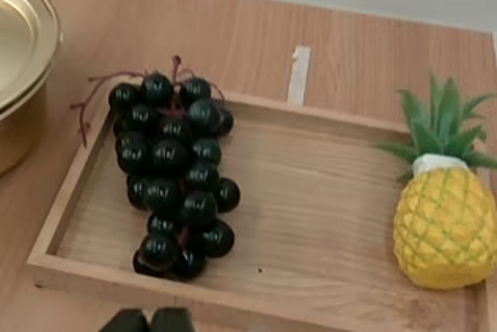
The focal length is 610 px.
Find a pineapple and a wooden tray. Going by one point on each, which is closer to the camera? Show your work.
Pineapple: pixel (449, 228), depth ≈ 31.5 cm
Wooden tray: pixel (309, 274), depth ≈ 35.7 cm
Depths: 31.5 < 35.7
Closer: pineapple
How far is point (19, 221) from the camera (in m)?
0.381
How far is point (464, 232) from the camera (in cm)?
31.3
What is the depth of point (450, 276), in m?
0.325
